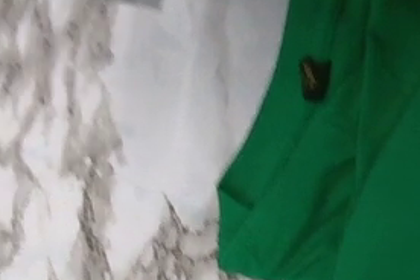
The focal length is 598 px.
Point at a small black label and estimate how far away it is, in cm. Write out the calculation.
Pixel: (312, 79)
Endpoints: (315, 58), (315, 102)
Span in the image = 102 - 58 = 44 px
Actual span ~ 1.9 cm
Depth = focal length * actual span / span in the image = 598 * 1.9 / 44 = 25.8 cm
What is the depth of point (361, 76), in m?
0.256
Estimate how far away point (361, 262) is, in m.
0.222
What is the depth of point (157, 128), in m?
0.313
